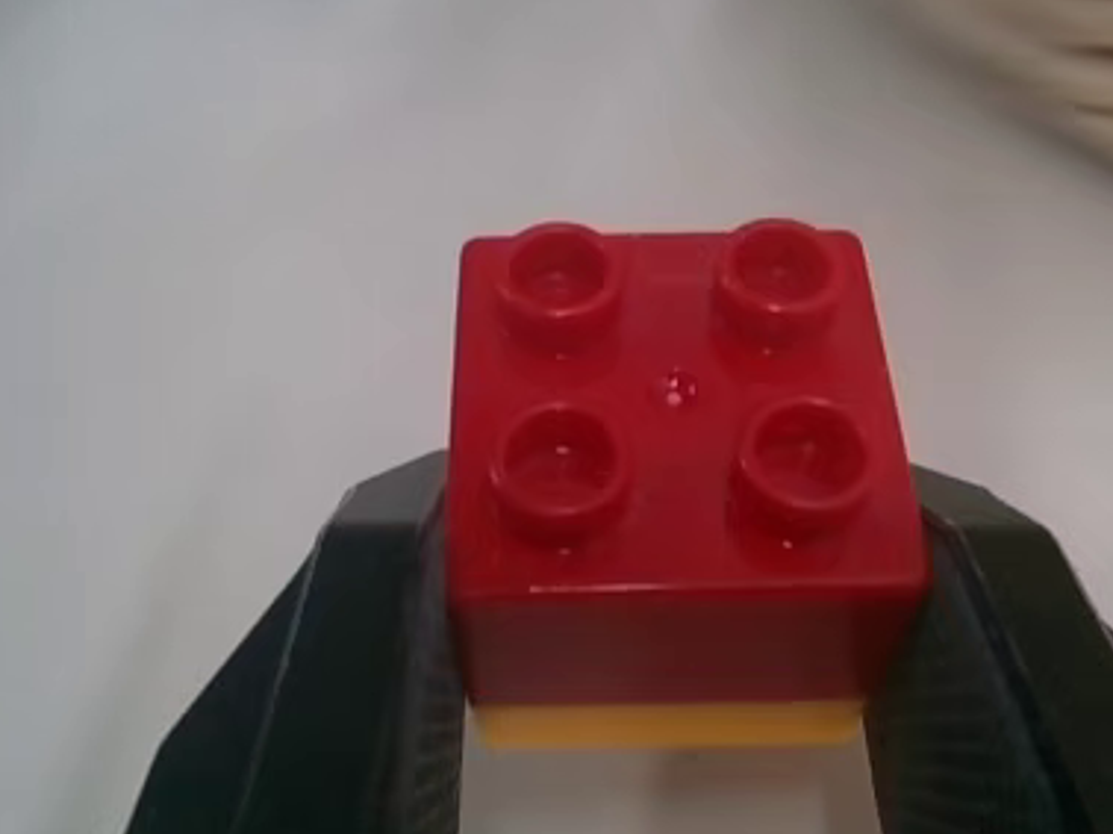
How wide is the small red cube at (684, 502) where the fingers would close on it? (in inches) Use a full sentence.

The small red cube at (684, 502) is roughly 1.2 in across.

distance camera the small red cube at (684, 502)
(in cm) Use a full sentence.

The z-distance from the camera to the small red cube at (684, 502) is 7.8 cm.

